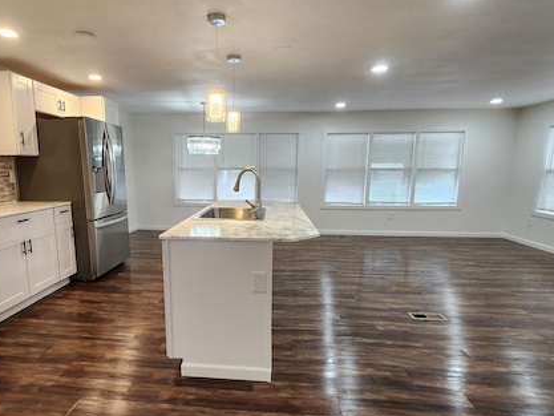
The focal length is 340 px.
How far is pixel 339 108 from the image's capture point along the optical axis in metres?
6.45

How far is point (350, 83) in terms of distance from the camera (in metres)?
4.54

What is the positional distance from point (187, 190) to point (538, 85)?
574 centimetres

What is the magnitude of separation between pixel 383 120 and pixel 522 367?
203 inches

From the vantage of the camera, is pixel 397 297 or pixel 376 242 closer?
pixel 397 297

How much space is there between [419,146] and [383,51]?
3968 millimetres

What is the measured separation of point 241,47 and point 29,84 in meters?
2.29

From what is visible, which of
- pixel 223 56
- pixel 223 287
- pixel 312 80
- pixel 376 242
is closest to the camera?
pixel 223 287

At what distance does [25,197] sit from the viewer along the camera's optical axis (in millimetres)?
3580

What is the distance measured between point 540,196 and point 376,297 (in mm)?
4419

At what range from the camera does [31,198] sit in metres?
3.58

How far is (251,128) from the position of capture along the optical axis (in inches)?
266

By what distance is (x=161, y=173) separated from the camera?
6838 mm

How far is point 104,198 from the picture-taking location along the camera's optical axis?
12.6 feet

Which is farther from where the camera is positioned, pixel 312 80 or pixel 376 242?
pixel 376 242

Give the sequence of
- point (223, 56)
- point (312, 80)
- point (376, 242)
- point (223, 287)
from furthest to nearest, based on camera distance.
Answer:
1. point (376, 242)
2. point (312, 80)
3. point (223, 56)
4. point (223, 287)

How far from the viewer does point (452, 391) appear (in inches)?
85.7

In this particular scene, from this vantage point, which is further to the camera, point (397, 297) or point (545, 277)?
point (545, 277)

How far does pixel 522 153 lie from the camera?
6.79 m

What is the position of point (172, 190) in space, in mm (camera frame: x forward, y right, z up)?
(6889, -2238, 347)

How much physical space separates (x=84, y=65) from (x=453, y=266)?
5290 millimetres

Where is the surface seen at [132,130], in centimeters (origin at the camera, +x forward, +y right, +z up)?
(672, -301, 157)

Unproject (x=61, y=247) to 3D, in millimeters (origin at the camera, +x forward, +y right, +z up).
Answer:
(3434, -2386, -442)
